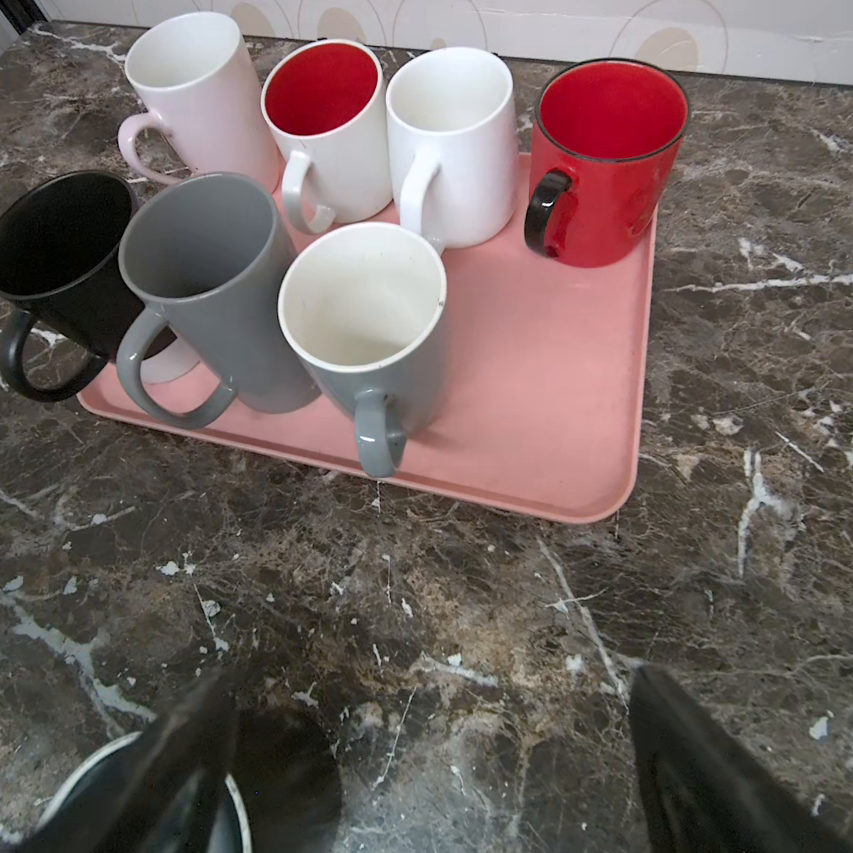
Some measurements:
Operator: Reading the image from its top edge downward, does the handle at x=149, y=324 come before the red mug at x=609, y=108?
Robot: No
Operator: From this camera angle, which side of the red mug at x=609, y=108 should you avoid searching to find the handle: right or left?
Robot: Right
Operator: If someone named the wrong side of the red mug at x=609, y=108 for the handle from the camera's view, which side would the error say: left or right?
Robot: Right
Operator: To push the black mug at x=50, y=253 off the nearer of the photo's left and right edges, which side of it do I poke, left or right?
Robot: Right
